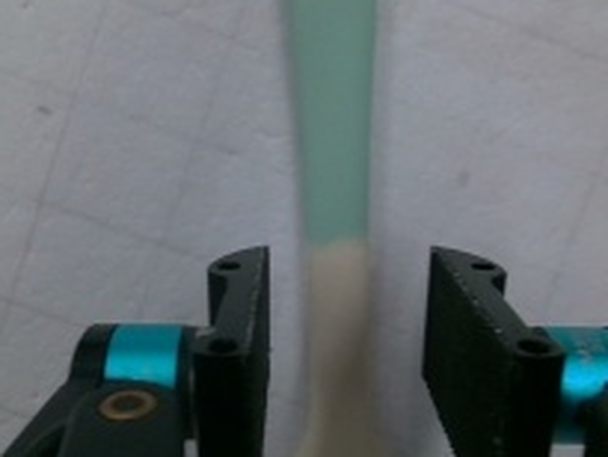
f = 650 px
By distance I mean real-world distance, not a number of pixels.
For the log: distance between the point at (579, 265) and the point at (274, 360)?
0.061 m
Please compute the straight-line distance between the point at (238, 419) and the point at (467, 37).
0.085 m
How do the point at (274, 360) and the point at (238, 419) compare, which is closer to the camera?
the point at (238, 419)
